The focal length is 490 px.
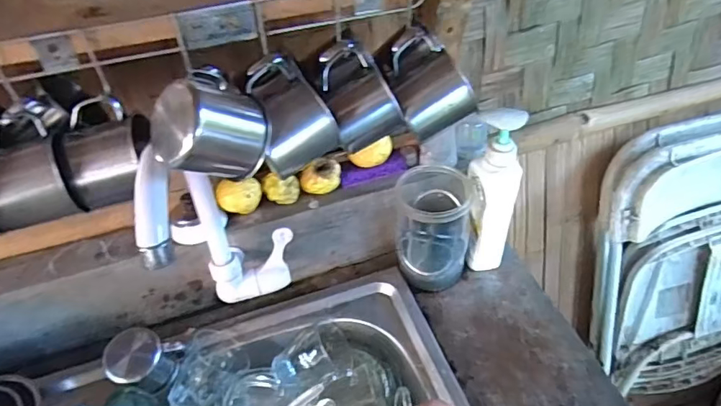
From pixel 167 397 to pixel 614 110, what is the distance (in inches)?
31.61

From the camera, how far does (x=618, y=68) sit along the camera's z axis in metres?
0.796

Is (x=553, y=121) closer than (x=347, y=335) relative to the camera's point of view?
No

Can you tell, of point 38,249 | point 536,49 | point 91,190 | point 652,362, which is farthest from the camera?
point 652,362

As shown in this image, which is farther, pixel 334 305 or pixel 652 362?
pixel 652 362

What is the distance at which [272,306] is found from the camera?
2.245 feet

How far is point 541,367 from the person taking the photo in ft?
1.931

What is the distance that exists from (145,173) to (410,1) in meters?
0.264

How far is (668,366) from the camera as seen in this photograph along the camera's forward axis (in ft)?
3.219

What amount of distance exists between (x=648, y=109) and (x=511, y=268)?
1.326 ft

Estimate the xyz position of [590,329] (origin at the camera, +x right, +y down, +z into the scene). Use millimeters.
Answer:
(453, 249, 965)

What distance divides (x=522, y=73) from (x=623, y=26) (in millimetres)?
180

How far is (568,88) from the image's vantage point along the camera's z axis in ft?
2.560

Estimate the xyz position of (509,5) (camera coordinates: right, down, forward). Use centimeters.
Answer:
(20.4, -27.1, 67.1)

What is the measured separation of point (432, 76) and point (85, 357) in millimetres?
597

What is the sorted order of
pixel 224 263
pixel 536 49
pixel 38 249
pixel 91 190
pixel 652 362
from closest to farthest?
pixel 91 190
pixel 224 263
pixel 38 249
pixel 536 49
pixel 652 362

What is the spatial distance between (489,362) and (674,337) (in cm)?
57.3

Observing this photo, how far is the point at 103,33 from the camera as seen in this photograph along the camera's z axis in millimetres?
367

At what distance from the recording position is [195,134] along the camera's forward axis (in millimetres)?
337

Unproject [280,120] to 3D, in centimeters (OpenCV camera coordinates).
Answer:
(-6.3, -6.5, 38.8)

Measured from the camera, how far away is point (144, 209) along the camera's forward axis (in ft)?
1.138

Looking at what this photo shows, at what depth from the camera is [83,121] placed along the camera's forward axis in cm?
40.5

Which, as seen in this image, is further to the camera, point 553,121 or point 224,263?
point 553,121
